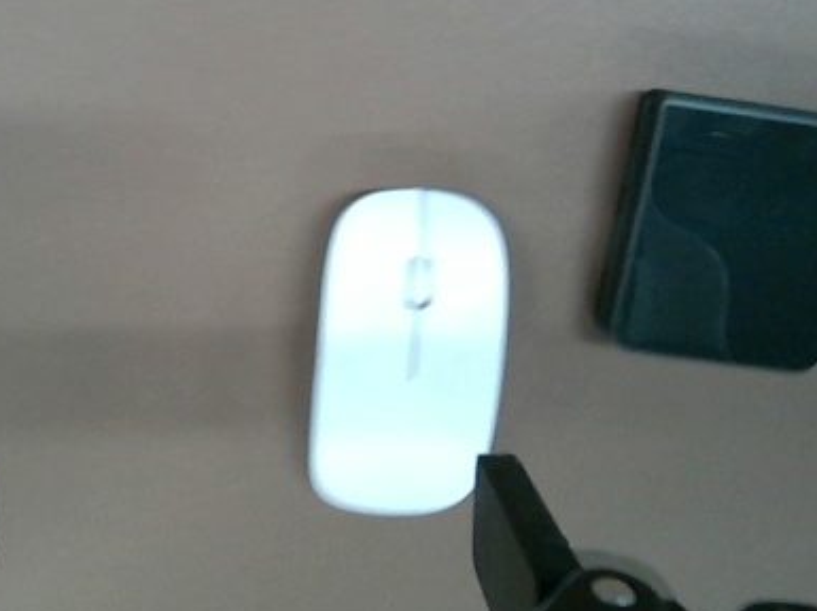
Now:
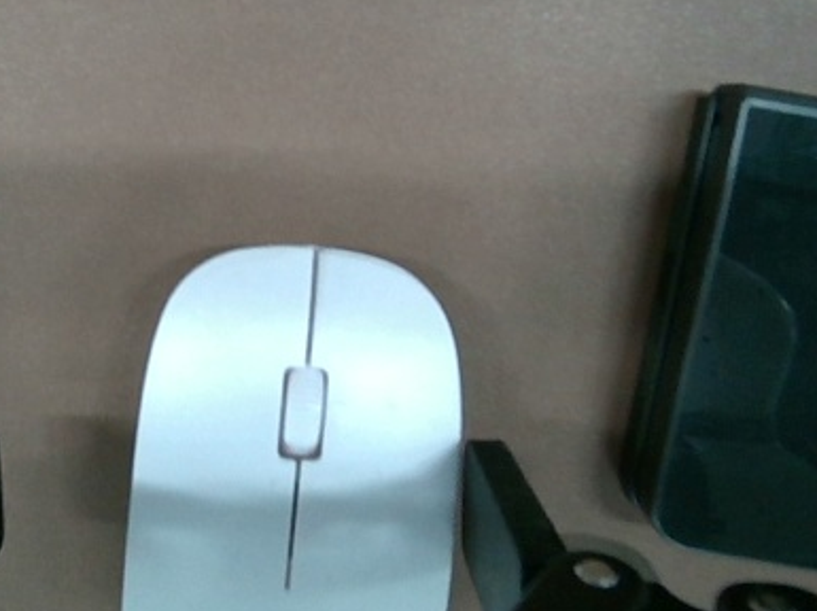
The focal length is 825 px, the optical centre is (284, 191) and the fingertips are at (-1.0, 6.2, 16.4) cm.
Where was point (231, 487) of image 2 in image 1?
[379, 324]
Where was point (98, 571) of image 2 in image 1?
[280, 397]
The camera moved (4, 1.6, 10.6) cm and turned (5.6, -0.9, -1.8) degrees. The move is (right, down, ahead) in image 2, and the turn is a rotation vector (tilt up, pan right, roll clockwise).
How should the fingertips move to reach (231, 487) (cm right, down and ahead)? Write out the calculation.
Match in image 1: (379, 324)
Lens distortion: small
With the camera's turn undone = (379, 324) rotated by (-5.6, 0.9, 1.8) degrees = (389, 412)
Shift in x = 389 - 231 = 158 px
Pixels from centre = 389 - 284 = 105 px
Depth = (focal length × move right - pixels from centre × move ahead) / shift = (825 × 4 - 105 × 10.6) / 158 = (3300 - 1113) / 158 = 2187 / 158 = 13.8 cm
Right of the camera = (x - centre x) × depth / focal length = (231 - 284) × 13.8 / 825 = -0.9 cm
Down from the camera = (y - centre y) × depth / focal length = (487 - 191) × 13.8 / 825 = 5.0 cm
Offset = (right, down, depth) - fingertips = (-0.9, 5.0, 13.8) - (-1.0, 6.2, 16.4) = (0.1, -1.2, -2.6) cm
Between the fingers? maybe
